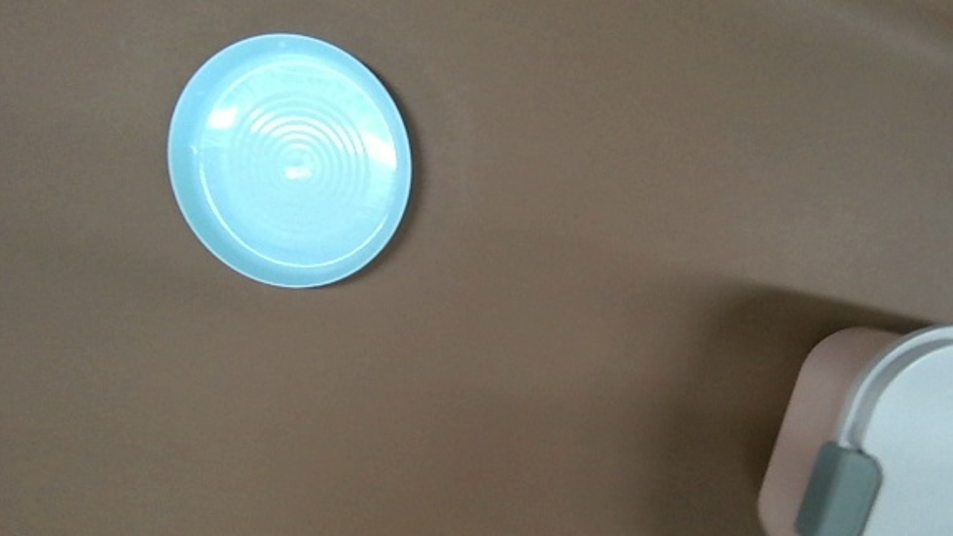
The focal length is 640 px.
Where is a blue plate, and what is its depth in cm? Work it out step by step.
Location: (287, 137)
Endpoints: (290, 35), (290, 286)
Size in the image = 286 - 35 = 251 px
Actual size ≈ 18.5 cm
Distance = focal length × actual size / size in the image = 640 × 18.5 / 251 = 47.2 cm
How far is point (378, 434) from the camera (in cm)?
54.2
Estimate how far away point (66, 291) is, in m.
0.520
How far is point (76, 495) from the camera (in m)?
0.557
